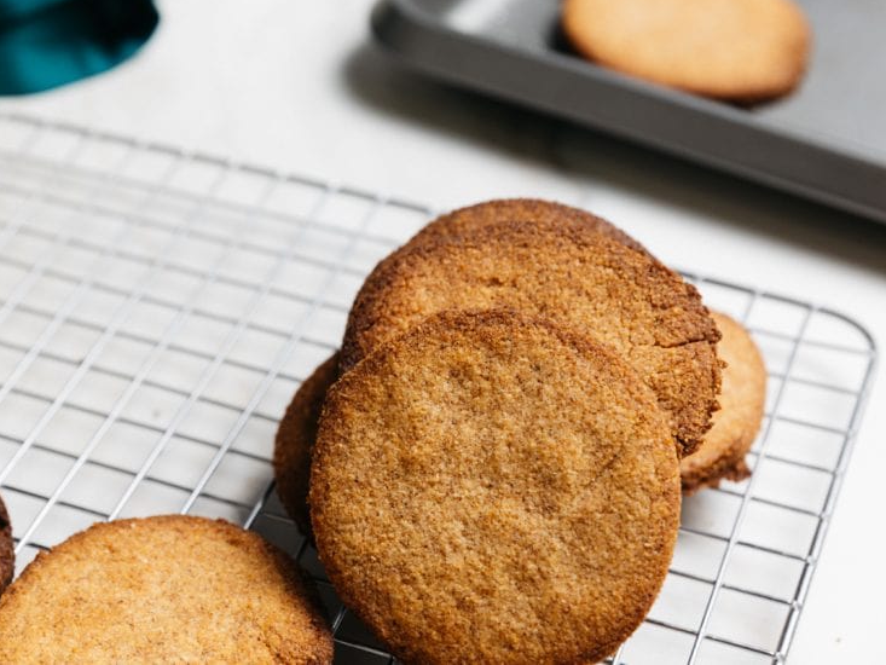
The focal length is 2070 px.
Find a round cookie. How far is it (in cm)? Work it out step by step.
Pixel: (563, 296)
Opposite edges: (377, 266), (716, 341)
Size in the image = √((716 − 377)² + (341 − 266)²) = 347 px
Physical size ≈ 7.3 cm
Distance = focal length × physical size ÷ size in the image = 2070 × 7.3 ÷ 347 = 43.5 cm
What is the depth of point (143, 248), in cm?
55.6
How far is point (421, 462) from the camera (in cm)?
41.4
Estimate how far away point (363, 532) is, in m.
0.413
